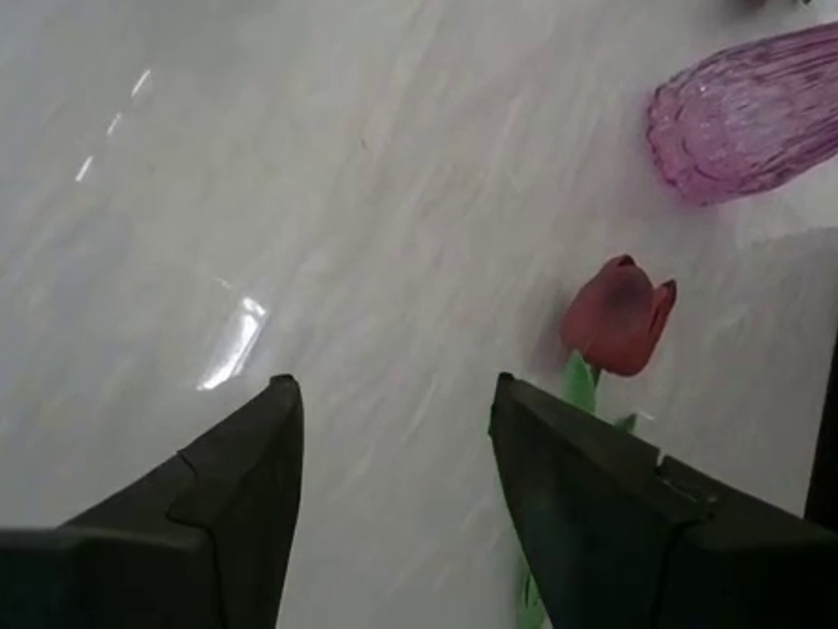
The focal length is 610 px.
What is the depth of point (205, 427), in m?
0.210
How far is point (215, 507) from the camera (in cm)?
6.2
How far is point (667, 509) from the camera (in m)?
0.061
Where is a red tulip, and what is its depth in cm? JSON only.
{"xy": [615, 320], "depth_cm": 23.8}
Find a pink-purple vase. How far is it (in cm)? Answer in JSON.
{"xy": [799, 92], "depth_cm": 24.4}
